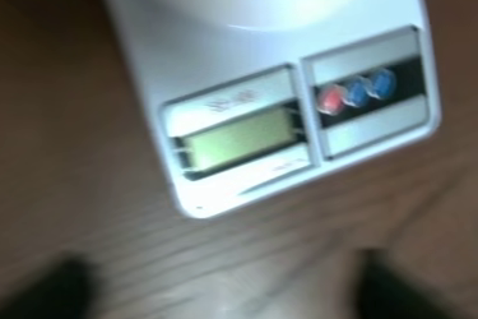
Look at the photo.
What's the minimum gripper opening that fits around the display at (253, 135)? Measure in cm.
It's about 1.9 cm across.

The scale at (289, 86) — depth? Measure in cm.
It's 20.5 cm away.

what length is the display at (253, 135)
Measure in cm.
5.4 cm end to end.

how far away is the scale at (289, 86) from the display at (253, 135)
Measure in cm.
Around 3.1 cm, point to point.

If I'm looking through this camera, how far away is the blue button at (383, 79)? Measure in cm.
About 21.7 cm.

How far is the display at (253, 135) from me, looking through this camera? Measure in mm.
Somewhere near 205 mm.

